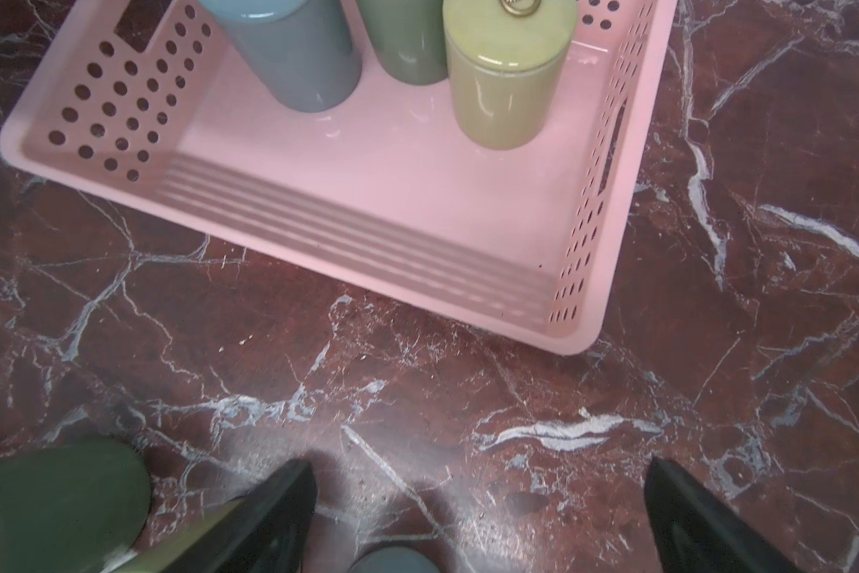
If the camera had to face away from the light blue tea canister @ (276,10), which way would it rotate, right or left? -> right
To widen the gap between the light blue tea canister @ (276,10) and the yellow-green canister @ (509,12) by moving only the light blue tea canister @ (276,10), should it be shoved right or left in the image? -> left
